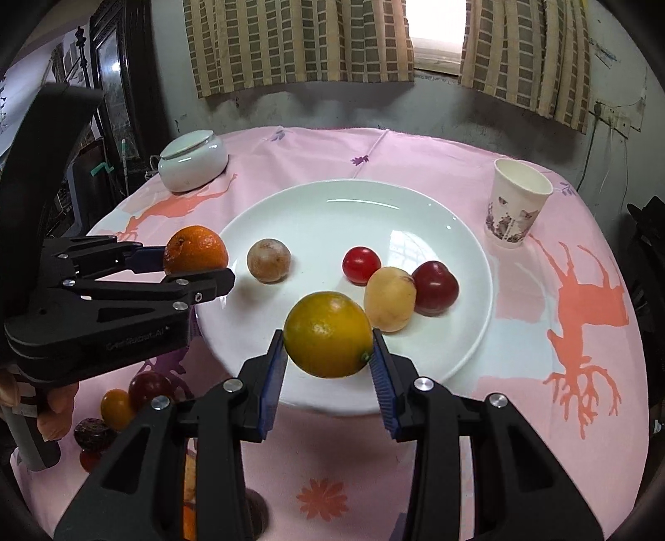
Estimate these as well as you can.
What's the distance between the surface at (212, 117) and the surface at (452, 222)? Answer: ~50.7 inches
what is distance of the surface at (360, 345) to the camera Answer: ~3.9 inches
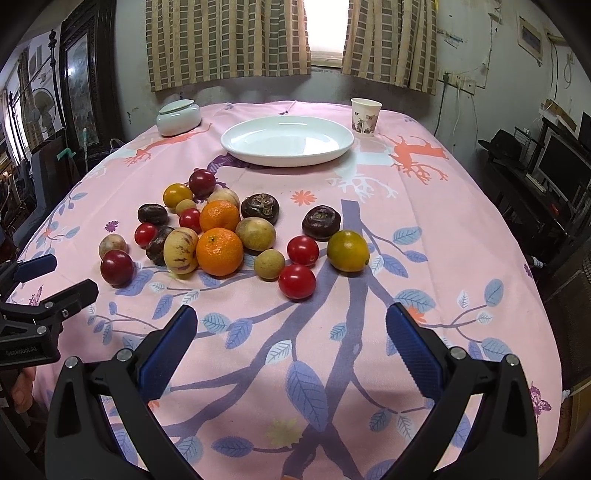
What's the distance between the surface at (360, 399) and the surface at (406, 379)? Answer: ~1.6 inches
what is distance of the surface at (289, 412) to the camera Answer: ~5.1 inches
